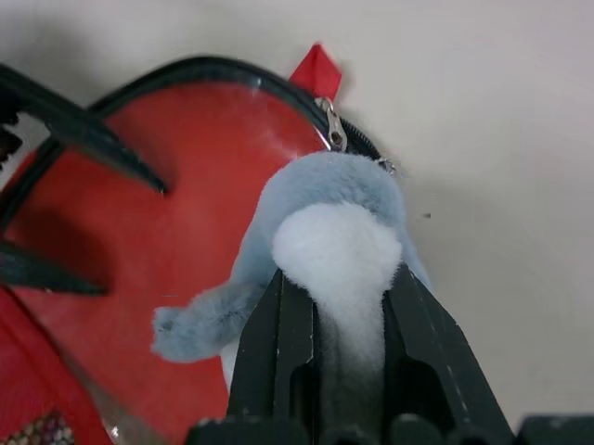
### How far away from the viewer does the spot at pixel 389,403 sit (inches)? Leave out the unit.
2.6

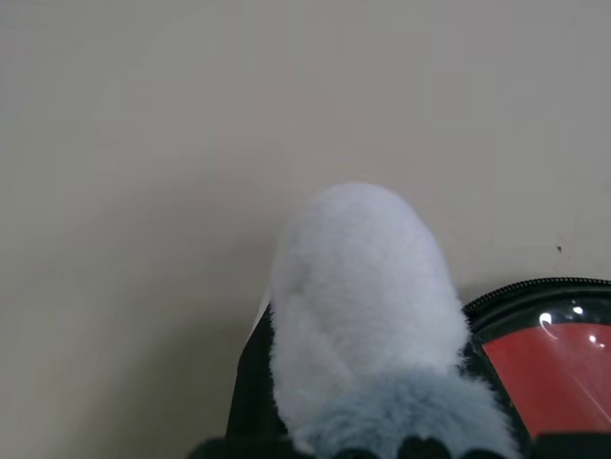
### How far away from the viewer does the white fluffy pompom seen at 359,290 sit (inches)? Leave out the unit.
3.2

